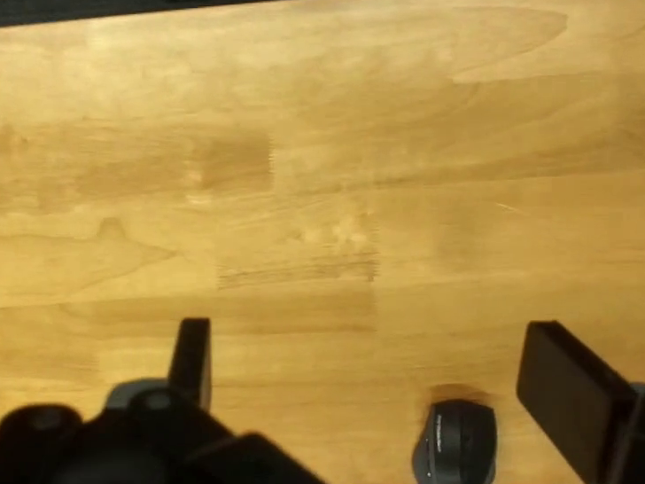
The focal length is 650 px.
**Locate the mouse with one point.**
(455, 442)

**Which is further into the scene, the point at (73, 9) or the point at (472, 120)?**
the point at (73, 9)

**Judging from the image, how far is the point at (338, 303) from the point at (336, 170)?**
4.4 inches

